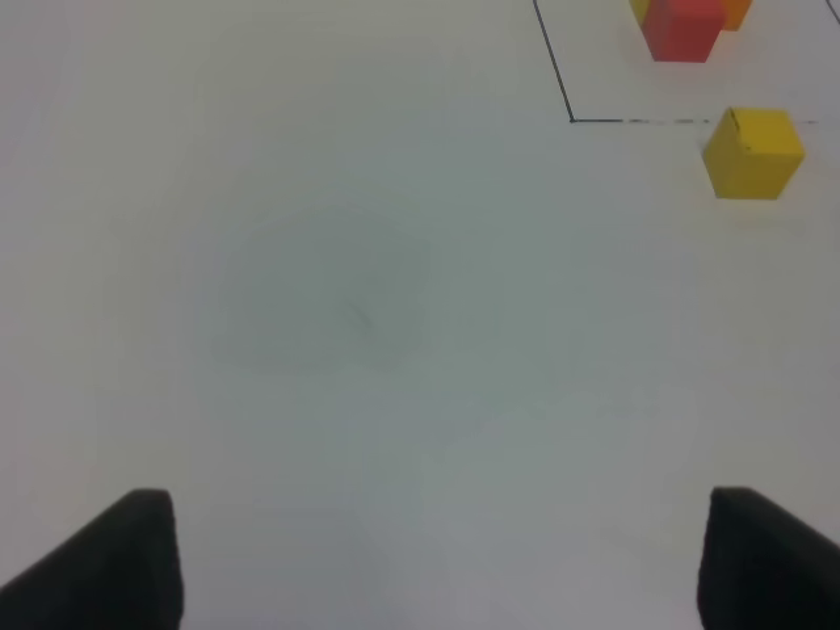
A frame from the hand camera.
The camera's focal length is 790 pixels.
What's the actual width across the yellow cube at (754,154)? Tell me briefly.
Probably around 6.1 centimeters.
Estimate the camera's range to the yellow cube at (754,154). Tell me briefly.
46.7 centimeters from the camera.
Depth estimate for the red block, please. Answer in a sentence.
I'd say 54.7 centimeters.
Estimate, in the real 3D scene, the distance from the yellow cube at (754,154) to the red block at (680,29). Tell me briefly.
Estimated: 13.0 centimeters.
